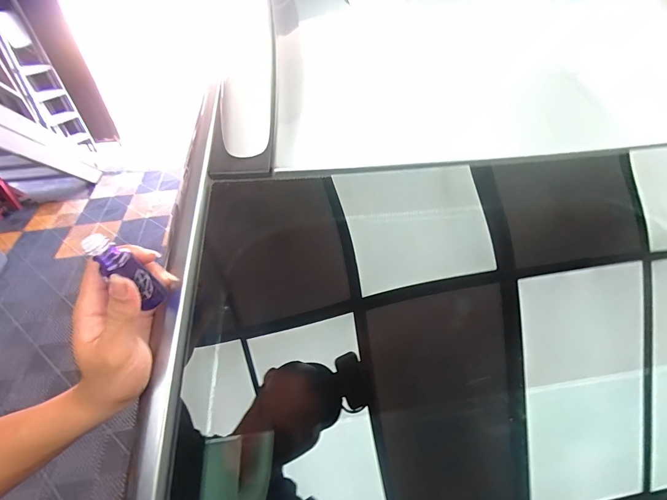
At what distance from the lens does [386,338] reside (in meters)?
1.197

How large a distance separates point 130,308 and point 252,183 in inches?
6.99

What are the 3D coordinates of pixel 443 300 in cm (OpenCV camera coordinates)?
(35.6, 16.5, 114.2)

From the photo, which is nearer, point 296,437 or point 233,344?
point 296,437

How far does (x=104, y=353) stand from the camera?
276 millimetres

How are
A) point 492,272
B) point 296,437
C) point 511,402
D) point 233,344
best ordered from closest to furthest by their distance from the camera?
1. point 296,437
2. point 492,272
3. point 233,344
4. point 511,402

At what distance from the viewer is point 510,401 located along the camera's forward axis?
1.042 meters

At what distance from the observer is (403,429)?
3.803 feet

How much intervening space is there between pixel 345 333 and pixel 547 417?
72.8 centimetres

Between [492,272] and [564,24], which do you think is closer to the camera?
[492,272]

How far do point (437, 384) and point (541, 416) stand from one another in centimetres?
31.8

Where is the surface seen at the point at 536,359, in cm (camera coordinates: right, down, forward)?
(62.1, 33.4, 107.6)

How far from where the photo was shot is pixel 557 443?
3.496ft

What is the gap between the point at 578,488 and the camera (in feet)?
3.423

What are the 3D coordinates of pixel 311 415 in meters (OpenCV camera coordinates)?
(-0.035, 0.260, 0.553)

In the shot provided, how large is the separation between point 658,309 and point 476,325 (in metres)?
0.557

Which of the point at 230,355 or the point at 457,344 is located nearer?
the point at 230,355

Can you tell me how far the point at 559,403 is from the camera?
1.061 m

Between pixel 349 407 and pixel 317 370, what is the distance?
3.03 inches

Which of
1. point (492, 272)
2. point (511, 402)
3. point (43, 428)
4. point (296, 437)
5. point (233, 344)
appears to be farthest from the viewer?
point (511, 402)

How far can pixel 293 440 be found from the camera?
0.539 metres

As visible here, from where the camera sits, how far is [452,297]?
3.712ft

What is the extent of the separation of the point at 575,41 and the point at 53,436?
1307 millimetres
